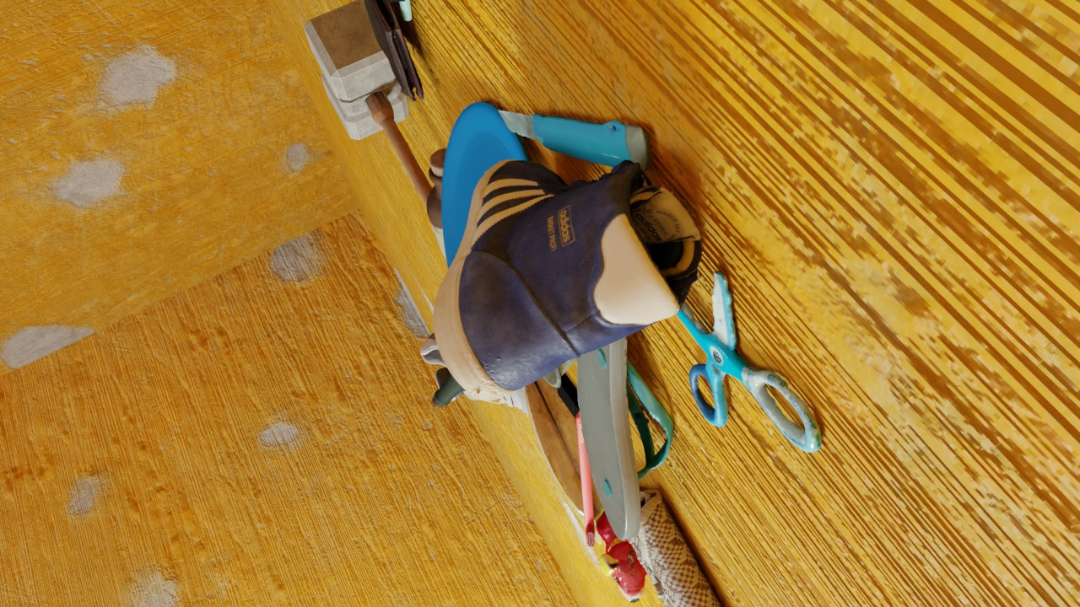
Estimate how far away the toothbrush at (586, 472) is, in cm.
88.0
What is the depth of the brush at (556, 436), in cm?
94.0
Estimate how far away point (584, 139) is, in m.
0.47
